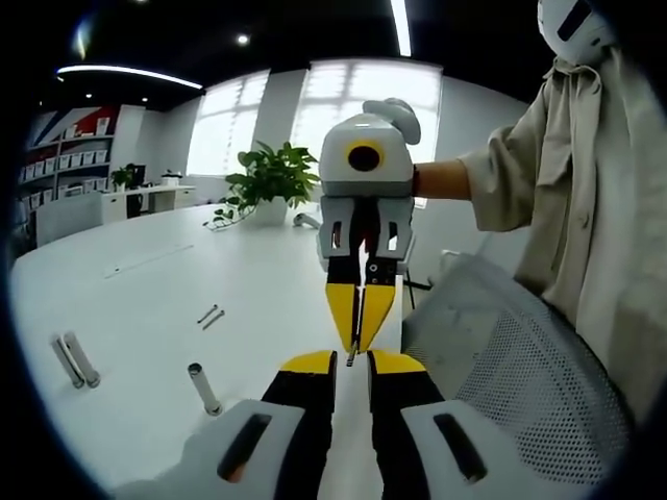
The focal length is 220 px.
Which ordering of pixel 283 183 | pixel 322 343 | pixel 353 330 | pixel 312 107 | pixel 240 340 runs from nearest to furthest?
pixel 353 330 → pixel 240 340 → pixel 322 343 → pixel 283 183 → pixel 312 107

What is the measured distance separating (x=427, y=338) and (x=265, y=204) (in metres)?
0.761

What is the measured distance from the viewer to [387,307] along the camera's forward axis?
0.143 metres

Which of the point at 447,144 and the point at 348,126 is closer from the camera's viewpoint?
the point at 348,126

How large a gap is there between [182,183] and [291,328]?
4409 millimetres

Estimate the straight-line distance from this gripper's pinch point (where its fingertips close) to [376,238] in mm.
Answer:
97

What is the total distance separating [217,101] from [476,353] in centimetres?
447.8

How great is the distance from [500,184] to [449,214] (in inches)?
86.39

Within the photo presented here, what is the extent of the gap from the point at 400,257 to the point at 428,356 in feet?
0.608

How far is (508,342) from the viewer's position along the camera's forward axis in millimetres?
173

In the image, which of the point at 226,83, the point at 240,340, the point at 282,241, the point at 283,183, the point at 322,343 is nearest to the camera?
the point at 240,340

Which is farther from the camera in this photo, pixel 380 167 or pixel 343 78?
pixel 343 78

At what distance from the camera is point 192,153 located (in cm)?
300.8

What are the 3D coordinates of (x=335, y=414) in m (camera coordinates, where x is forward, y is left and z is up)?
(0.178, 0.014, -0.160)

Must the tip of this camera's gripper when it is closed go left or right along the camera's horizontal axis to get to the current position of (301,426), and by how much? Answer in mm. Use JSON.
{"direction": "left", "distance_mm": 18}

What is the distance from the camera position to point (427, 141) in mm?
2110

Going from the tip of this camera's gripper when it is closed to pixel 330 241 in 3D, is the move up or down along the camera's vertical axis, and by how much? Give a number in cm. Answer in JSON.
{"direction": "up", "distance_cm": 6.9}

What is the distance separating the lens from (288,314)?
0.335 meters

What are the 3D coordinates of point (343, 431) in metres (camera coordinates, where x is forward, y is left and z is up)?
(0.159, 0.005, -0.168)

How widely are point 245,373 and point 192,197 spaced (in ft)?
11.248

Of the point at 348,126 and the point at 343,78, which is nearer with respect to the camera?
the point at 348,126

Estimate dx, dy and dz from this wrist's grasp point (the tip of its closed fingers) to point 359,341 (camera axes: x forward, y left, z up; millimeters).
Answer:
(22, -3, 1)

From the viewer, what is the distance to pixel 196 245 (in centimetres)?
52.6

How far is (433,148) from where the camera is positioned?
2.117 meters

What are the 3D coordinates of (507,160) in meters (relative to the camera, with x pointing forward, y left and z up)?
(0.241, -0.232, 0.137)

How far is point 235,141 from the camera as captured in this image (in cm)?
274.2

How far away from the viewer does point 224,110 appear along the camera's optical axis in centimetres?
268.0
